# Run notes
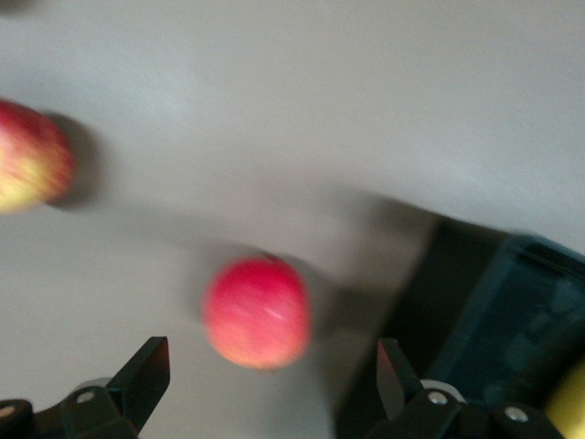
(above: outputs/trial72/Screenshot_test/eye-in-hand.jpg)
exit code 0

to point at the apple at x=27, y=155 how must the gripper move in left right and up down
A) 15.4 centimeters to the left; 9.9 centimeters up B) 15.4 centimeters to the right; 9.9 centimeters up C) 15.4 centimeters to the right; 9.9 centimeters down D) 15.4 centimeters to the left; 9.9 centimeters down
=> A)
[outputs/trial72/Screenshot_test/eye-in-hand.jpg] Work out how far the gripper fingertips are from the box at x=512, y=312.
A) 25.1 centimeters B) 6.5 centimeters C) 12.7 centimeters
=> A)
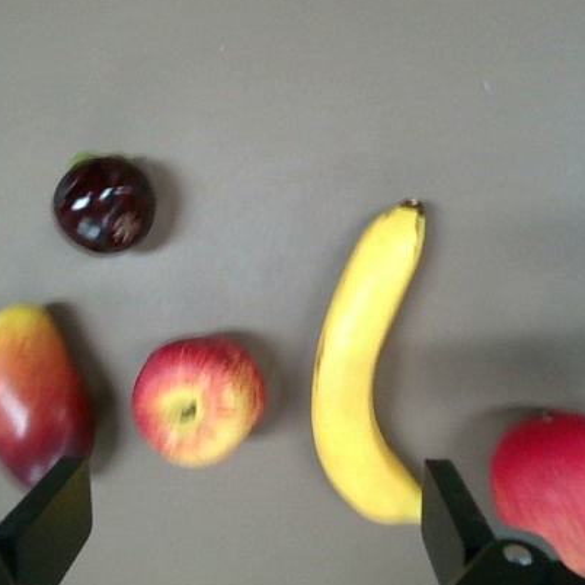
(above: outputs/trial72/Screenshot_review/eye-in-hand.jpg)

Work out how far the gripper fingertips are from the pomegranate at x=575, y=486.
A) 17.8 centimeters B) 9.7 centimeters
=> A)
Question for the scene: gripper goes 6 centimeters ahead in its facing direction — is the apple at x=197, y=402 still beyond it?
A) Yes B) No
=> A)
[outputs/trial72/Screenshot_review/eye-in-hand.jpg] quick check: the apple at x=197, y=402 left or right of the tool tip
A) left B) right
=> A)
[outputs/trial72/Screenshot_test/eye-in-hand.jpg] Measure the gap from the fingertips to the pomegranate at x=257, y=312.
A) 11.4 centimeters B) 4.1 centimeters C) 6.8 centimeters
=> C)
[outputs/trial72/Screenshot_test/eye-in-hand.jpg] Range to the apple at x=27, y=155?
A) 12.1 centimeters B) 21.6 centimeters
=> B)
